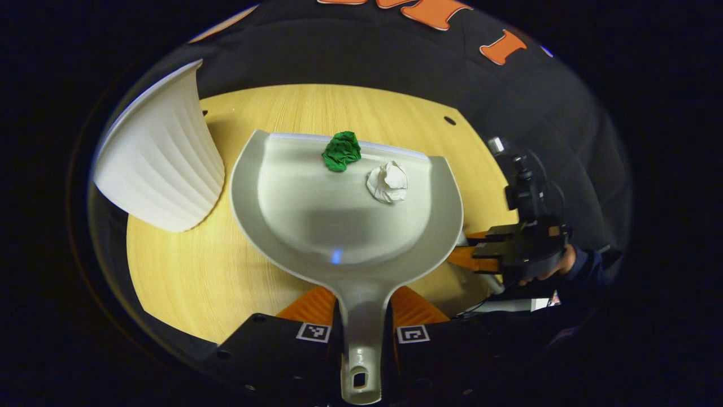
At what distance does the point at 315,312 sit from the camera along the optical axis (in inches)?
3.24

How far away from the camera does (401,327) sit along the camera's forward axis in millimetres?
66

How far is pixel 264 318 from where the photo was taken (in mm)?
64

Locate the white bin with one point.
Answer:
(164, 164)

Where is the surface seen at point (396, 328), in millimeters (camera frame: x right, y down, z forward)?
(18, 68, 69)

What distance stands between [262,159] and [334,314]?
177 millimetres

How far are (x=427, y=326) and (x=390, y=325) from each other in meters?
0.020

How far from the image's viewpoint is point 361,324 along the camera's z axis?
3.31 inches

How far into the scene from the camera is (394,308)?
9.1 centimetres

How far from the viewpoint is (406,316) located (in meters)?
0.081

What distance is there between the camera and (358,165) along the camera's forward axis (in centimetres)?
20.5

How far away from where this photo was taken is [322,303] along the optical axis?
93mm

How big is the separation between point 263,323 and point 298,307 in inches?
1.12

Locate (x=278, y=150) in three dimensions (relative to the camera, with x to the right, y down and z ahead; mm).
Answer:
(-91, -70, 175)
